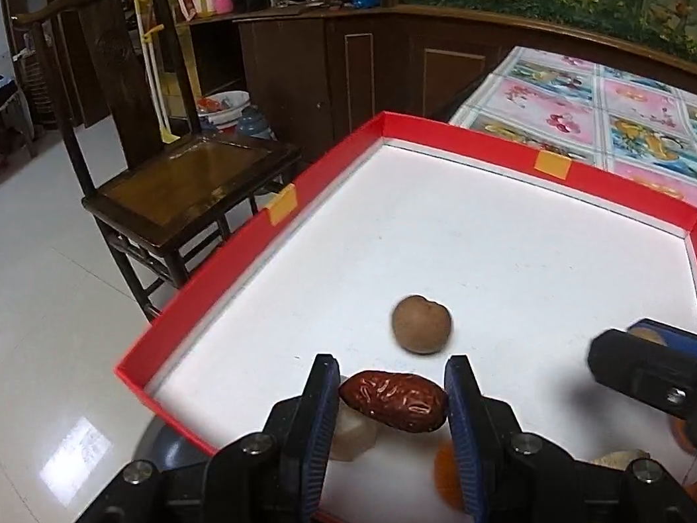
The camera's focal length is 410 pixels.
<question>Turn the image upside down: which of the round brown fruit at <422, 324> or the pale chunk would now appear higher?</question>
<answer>The pale chunk</answer>
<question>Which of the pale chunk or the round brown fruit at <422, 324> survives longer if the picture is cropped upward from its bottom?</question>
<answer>The round brown fruit</answer>
